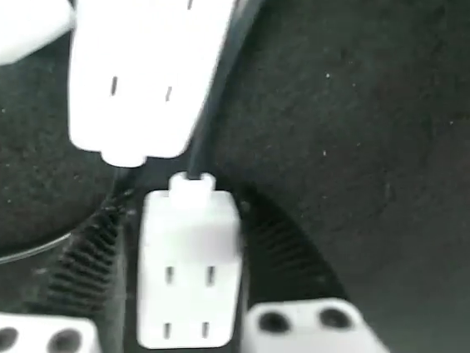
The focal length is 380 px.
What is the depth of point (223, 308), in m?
0.12
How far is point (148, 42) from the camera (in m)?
0.09
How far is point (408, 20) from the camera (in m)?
0.11
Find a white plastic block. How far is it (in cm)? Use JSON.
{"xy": [2, 7], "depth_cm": 7.3}
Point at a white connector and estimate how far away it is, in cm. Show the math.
Pixel: (155, 12)
Edge pixels: (71, 51), (216, 62)
Size in the image = √((216 − 71)² + (62 − 51)²) = 145 px
Real size ≈ 3.4 cm
Depth = focal length × real size ÷ size in the image = 380 × 3.4 ÷ 145 = 8.9 cm
